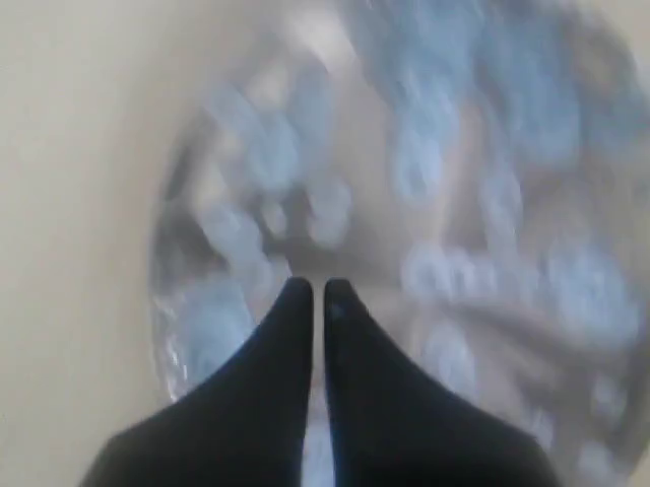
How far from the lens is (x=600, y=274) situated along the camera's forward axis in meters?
0.199

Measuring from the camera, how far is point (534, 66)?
184mm

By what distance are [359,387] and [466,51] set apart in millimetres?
143

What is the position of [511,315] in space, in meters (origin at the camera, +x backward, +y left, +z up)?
(-0.197, -0.074, -0.037)

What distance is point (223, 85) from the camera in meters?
0.173

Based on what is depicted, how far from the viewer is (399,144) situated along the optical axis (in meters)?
0.182

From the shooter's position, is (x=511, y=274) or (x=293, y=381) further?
(x=511, y=274)

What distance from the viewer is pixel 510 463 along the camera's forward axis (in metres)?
0.049

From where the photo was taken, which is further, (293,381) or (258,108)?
(258,108)

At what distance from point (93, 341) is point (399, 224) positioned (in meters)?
0.119

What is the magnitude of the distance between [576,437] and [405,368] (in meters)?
0.171

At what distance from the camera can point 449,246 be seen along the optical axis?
0.622 ft

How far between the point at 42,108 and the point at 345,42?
10.5 cm

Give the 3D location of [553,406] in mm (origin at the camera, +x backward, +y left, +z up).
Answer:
(-205, -93, -75)

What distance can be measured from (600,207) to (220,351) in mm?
155

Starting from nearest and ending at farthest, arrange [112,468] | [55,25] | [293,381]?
[112,468], [293,381], [55,25]

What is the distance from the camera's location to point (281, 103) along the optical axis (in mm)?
176

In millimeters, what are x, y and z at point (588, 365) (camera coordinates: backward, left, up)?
(-205, -108, -59)

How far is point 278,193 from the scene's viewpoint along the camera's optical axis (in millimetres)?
181

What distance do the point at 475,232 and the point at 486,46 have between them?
6.8cm

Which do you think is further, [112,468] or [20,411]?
[20,411]

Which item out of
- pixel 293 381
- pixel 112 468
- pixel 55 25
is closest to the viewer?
pixel 112 468

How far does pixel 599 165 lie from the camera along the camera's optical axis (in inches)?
7.57
